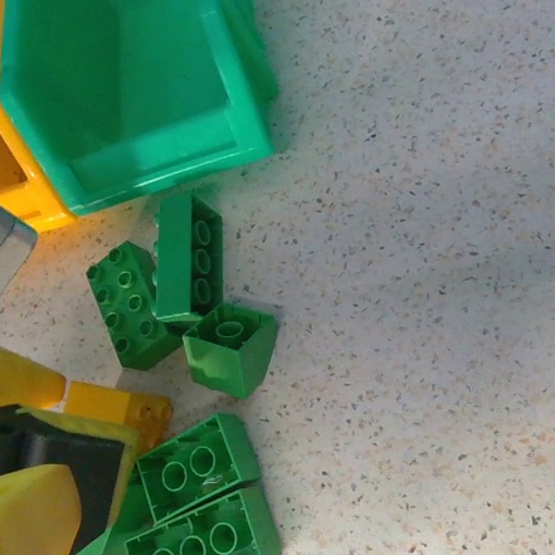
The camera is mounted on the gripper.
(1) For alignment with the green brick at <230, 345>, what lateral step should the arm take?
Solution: Left by 1.6 inches
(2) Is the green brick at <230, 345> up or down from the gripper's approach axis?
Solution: Down
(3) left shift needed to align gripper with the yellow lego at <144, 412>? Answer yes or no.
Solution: Yes
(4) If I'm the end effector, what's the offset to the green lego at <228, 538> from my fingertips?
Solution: Left by 1.5 inches; down by 4.3 inches; forward by 3.0 inches
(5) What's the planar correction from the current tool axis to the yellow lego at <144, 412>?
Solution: Left by 3.3 inches; down by 3.2 inches
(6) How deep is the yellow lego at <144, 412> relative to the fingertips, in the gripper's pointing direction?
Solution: About 4.9 inches
